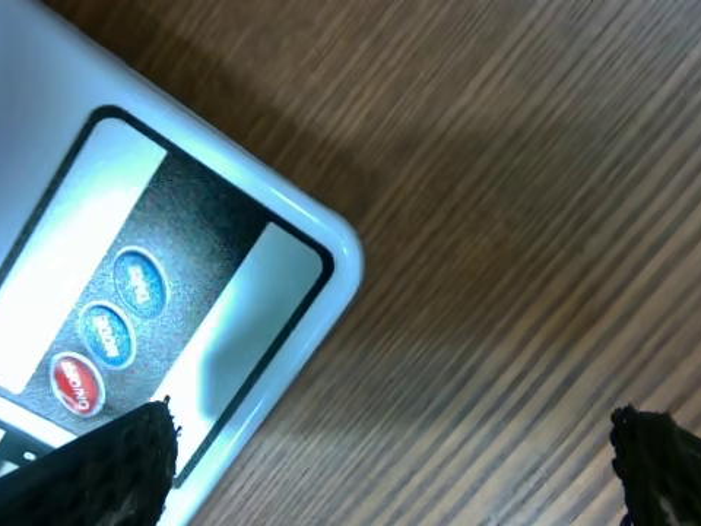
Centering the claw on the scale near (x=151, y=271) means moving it five centimetres left and three centimetres up.
